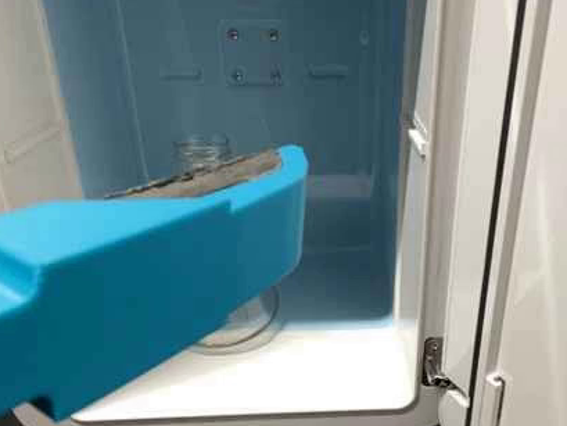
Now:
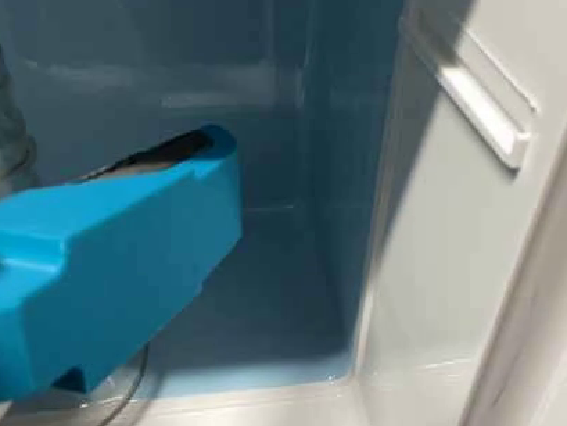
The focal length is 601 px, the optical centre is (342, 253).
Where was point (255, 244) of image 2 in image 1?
[342, 265]
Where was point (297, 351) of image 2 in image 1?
[362, 315]
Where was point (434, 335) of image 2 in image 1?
[415, 257]
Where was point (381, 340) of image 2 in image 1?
[402, 286]
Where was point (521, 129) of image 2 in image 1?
[425, 141]
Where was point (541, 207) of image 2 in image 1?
[431, 168]
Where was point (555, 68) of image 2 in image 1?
[429, 114]
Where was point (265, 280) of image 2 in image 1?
[346, 282]
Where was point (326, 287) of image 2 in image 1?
[383, 285]
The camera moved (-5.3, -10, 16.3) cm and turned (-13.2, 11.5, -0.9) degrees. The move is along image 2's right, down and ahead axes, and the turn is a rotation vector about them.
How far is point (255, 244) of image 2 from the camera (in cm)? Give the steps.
Match in image 1: (342, 265)
Lens distortion: small
Corrected for the turn = (342, 265) rotated by (13.2, -11.5, 0.9) degrees = (219, 122)
Shift in y = 122 - 244 = -122 px
Pixels from centre = 122 - 253 = -131 px
Depth = (focal length * move down - pixels from centre * move ahead) / shift = (601 * (-10) - (-131) * 16.3) / (-122) = (-6010 - (-2135.3)) / (-122) = -3874.7 / (-122) = 31.8 cm
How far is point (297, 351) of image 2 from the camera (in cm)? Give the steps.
Match in image 1: (362, 315)
Lens distortion: small
Corrected for the turn = (362, 315) rotated by (13.2, -11.5, 0.9) degrees = (240, 175)
Shift in y = 175 - 351 = -176 px
Pixels from centre = 175 - 253 = -78 px
Depth = (focal length * move down - pixels from centre * move ahead) / shift = (601 * (-10) - (-78) * 16.3) / (-176) = (-6010 - (-1271.4)) / (-176) = -4738.6 / (-176) = 26.9 cm
